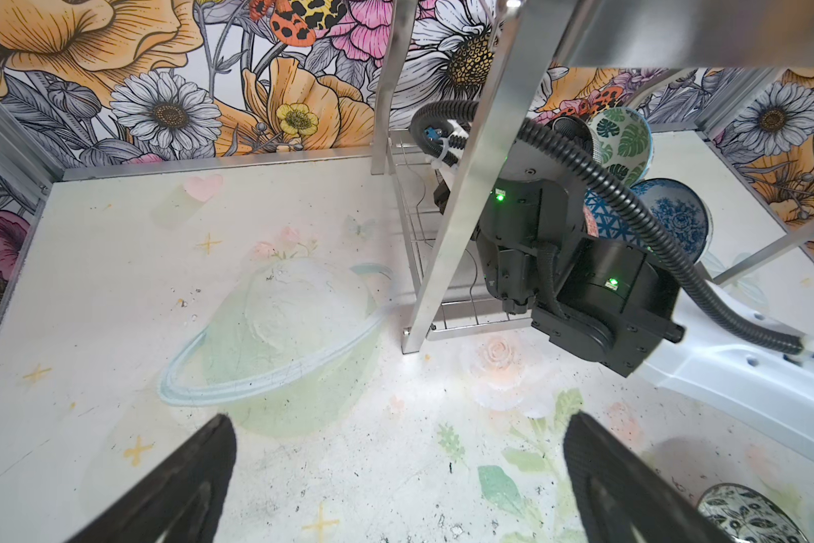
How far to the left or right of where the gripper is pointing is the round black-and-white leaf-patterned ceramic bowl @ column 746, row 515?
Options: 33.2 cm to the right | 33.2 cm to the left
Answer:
33.2 cm to the right
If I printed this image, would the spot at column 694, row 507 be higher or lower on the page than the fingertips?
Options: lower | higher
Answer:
lower
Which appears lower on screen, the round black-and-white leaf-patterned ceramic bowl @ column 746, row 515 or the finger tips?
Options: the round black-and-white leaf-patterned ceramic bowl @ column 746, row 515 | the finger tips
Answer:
the round black-and-white leaf-patterned ceramic bowl @ column 746, row 515
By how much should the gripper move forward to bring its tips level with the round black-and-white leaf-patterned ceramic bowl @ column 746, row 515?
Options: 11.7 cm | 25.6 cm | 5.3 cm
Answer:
11.7 cm
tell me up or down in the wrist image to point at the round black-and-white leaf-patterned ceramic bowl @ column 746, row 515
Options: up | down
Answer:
down
